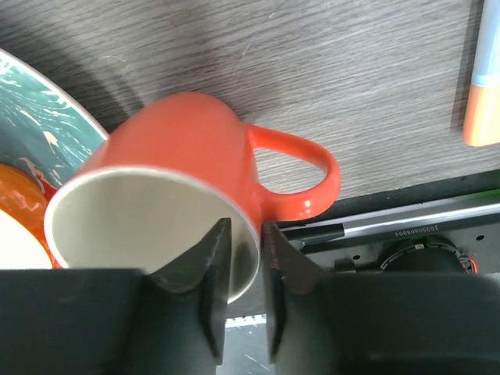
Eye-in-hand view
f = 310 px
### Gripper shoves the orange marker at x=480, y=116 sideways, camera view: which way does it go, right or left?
right

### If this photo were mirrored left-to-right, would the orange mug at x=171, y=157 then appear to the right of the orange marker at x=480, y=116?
yes

